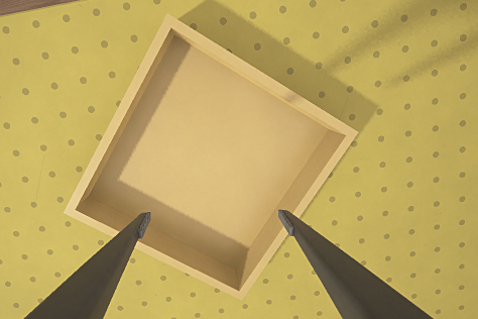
[request] Which is closer to the hand's fingertips, the tray @ (208, 161) or point (77, 64)?
[reply] The tray @ (208, 161)
[request] Where does point (249, 134) sit laterally compared with the fingertips? Roughly is fine. Write numbers in words.
[reply] Thirty-eight millimetres to the right
[request] If we only count the gripper's forward direction, how far is point (249, 134) from the fingertips? Roughly is fine. Write numbers in words.
[reply] One hundred twenty-five millimetres
